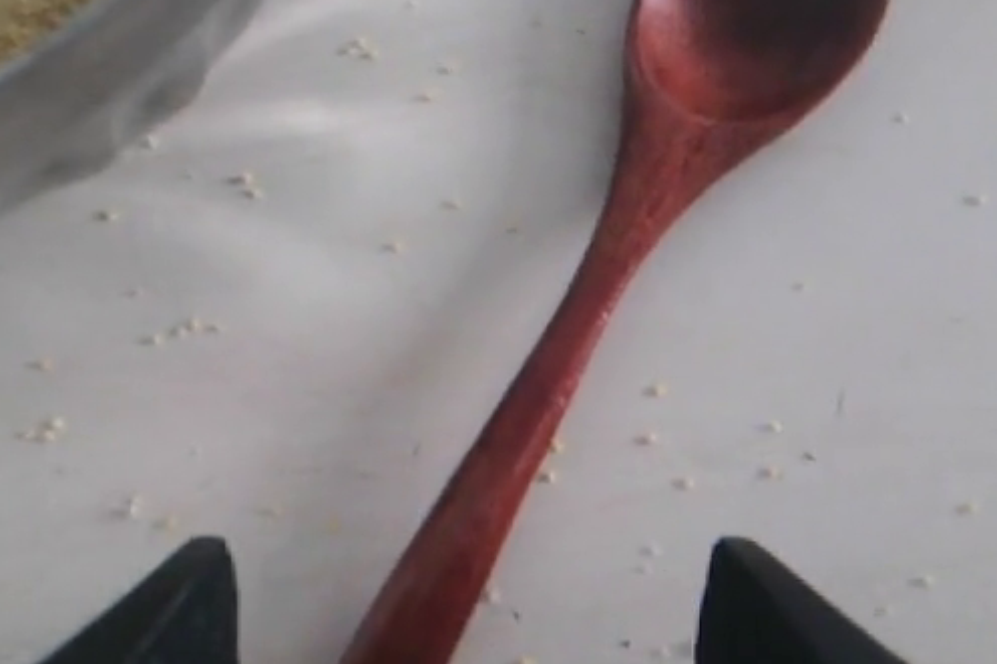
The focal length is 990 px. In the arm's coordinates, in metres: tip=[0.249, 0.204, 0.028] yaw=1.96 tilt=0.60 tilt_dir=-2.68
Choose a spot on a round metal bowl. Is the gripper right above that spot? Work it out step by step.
Round metal bowl: at (55, 113)
Going straight down, the gripper lands at: (482, 602)
Offset right in the picture ~ -0.049 m
Offset up in the picture ~ 0.056 m
Picture right, in the arm's axes = (cos(yaw), sin(yaw)) = (cos(1.96), sin(1.96)) = (-0.379, 0.925)
Picture up, in the arm's axes = (-sin(yaw), cos(yaw)) = (-0.925, -0.379)
Move = offset right * picture right + offset up * picture up = -0.049 * (-0.379, 0.925) + 0.056 * (-0.925, -0.379) = (-0.033, -0.067) m
Goal = tip + move = (0.249, 0.204) + (-0.033, -0.067) = (0.216, 0.137) m
Distance to move = sqrt((-0.033)**2 + (-0.067)**2) = 0.075 m
Lined up (within 0.02 m)? 0.075 >= 0.02, so no
